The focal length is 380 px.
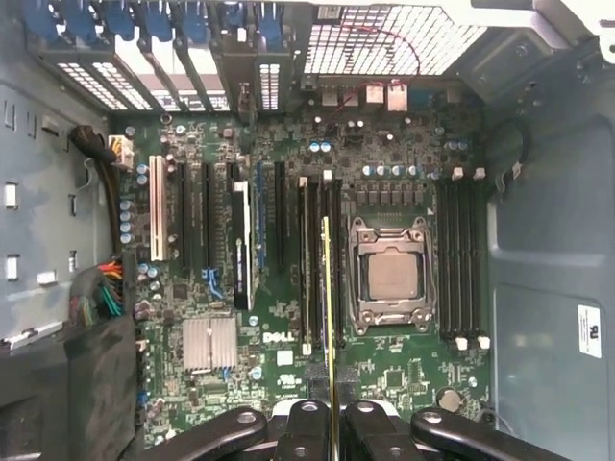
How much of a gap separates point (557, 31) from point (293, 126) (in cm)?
19.6

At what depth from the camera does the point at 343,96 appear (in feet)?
1.055

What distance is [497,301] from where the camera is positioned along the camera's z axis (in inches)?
13.17

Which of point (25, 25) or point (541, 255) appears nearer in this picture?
point (25, 25)

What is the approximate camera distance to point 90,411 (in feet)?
0.742

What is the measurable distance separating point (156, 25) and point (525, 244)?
0.976ft

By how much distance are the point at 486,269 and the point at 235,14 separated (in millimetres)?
289

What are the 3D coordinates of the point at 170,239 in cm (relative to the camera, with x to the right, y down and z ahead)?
(-11.1, 0.3, 31.2)

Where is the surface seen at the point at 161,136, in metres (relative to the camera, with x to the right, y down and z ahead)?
(-0.119, -0.082, 0.314)

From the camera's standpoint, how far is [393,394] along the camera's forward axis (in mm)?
337

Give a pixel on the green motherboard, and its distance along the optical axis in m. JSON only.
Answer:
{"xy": [278, 360], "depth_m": 0.329}

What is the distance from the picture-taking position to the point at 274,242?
13.00 inches

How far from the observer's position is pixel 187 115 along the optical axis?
12.82 inches

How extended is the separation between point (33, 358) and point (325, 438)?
172mm

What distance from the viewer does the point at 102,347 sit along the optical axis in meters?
0.242

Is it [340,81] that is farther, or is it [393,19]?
[340,81]

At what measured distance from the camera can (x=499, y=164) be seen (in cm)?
32.7

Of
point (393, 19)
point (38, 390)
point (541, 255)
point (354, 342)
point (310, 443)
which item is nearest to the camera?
point (310, 443)
